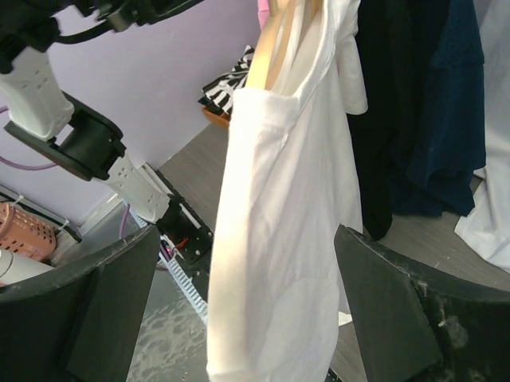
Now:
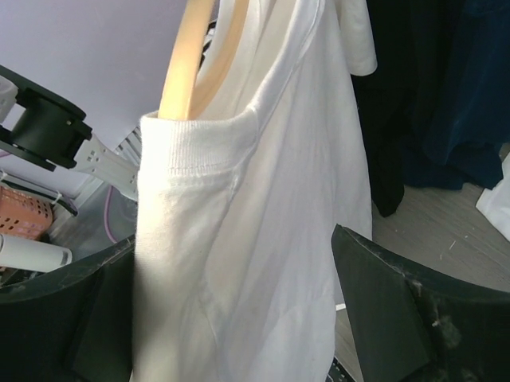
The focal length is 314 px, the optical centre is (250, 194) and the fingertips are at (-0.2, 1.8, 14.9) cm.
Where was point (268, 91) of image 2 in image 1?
[305, 89]
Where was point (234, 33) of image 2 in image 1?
[281, 56]
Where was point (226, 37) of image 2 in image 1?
[276, 57]
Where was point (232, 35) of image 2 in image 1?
[279, 57]
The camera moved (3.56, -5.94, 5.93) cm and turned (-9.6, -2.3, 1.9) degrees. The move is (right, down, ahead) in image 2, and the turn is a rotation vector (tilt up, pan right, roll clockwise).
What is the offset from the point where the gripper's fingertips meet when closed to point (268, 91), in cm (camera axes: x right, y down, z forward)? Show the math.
Match in image 1: (305, 89)
Lens distortion: small
Without the rotation = (305, 89) rotated by (9.6, 2.3, -1.9) degrees = (318, 23)
Disparity in y = 23 - 91 = -68 px
Pixels from centre = 23 - 194 = -171 px
Depth = (focal length * move down - pixels from centre * move ahead) / disparity = (314 * (-5.94) - (-171) * 5.93) / (-68) = (-1865.16 - (-1014.03)) / (-68) = -851.13 / (-68) = 12.5 cm
Right of the camera = (x - centre x) * depth / focal length = (268 - 250) * 12.5 / 314 = 0.7 cm
Down from the camera = (y - centre y) * depth / focal length = (91 - 194) * 12.5 / 314 = -4.1 cm
From the fingertips = (right, down, depth) - fingertips = (0.7, -4.1, 12.5) - (-0.2, 1.8, 14.9) = (0.9, -5.9, -2.4) cm
Is that point where the fingertips would close? no
